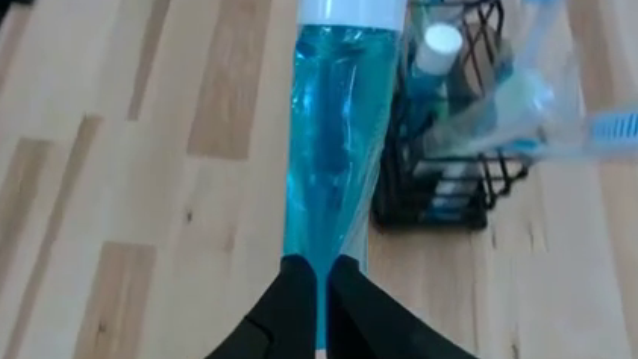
Which one is less deep in the scene, the surface at (37, 240) or the surface at (322, 161)?
surface at (322, 161)

Of the surface at (450, 221) and the station at (452, 147), is the latter farther from the camera? Yes or no?
no

Measure the straight-line distance from the station at (452, 147) to the surface at (185, 81). Report lengths in inches.
9.2

